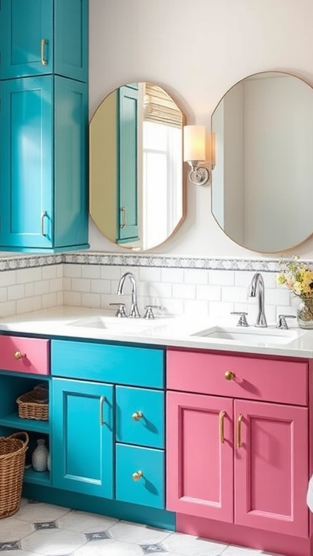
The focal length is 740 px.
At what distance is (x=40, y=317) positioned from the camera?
12.7 ft

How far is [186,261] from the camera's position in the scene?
12.6 feet

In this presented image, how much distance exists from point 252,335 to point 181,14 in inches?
65.8

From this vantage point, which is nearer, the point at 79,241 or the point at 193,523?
the point at 193,523

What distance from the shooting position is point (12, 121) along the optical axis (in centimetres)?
380

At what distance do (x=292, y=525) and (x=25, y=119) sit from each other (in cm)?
230

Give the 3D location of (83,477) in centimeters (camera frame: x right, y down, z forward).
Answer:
(-34, 94, 352)

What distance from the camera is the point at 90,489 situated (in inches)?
137

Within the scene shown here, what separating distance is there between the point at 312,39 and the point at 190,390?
5.63 ft

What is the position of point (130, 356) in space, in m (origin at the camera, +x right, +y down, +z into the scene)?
(-0.12, 0.35, 3.35)

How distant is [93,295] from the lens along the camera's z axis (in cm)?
419

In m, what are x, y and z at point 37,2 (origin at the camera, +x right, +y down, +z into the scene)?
(-0.61, -1.40, 3.70)

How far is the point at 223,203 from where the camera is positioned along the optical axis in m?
3.69

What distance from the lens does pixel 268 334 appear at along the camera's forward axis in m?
3.48

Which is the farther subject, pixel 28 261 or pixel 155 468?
pixel 28 261

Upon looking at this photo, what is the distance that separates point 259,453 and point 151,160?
1.60 m

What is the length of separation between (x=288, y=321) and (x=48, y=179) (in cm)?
139

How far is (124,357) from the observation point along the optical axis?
3361 mm

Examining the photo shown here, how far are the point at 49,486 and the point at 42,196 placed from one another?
56.3 inches

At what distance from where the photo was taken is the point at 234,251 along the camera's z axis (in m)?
3.71

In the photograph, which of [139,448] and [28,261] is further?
[28,261]
